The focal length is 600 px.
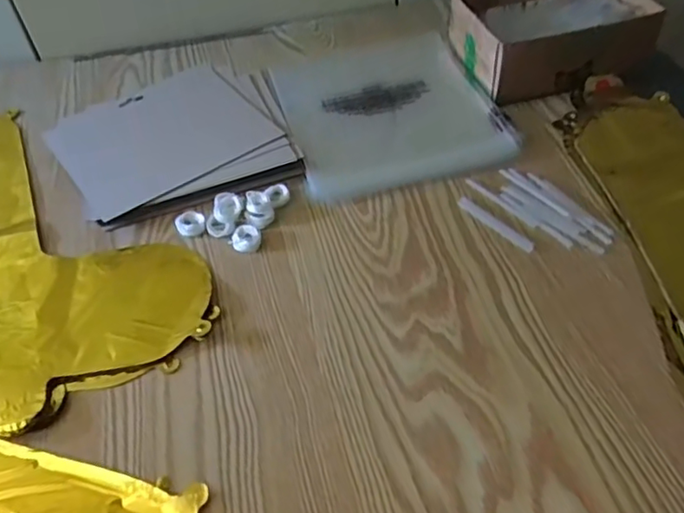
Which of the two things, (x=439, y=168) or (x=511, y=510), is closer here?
(x=511, y=510)

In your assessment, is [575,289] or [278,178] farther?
[278,178]

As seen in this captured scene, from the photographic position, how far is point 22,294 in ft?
1.615

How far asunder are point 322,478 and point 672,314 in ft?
0.946

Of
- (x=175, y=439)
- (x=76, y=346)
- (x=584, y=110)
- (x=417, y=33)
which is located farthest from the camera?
(x=417, y=33)

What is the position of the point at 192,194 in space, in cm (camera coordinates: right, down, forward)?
(-14.3, -5.9, 57.2)

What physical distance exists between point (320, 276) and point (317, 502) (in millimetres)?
184

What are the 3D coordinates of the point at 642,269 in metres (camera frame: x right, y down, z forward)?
(0.241, 0.011, 0.484)

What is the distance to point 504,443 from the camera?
39.4 centimetres

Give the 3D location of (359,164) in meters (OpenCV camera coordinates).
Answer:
(0.017, -0.090, 0.586)

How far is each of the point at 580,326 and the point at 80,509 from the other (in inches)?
14.43

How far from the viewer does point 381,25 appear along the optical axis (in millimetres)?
770

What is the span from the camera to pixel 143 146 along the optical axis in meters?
0.607

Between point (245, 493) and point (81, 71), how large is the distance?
57.8 centimetres

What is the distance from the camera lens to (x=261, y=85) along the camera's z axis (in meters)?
0.661

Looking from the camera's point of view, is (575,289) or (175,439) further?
(575,289)

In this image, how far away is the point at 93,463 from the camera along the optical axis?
399 millimetres

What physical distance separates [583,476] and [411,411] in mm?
114

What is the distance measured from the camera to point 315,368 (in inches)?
17.26

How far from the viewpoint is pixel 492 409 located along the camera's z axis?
1.347 feet

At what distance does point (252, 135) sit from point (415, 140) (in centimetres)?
16.5

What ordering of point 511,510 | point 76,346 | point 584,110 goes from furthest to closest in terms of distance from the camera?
point 584,110 → point 76,346 → point 511,510

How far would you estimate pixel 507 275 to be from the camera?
48.9 cm
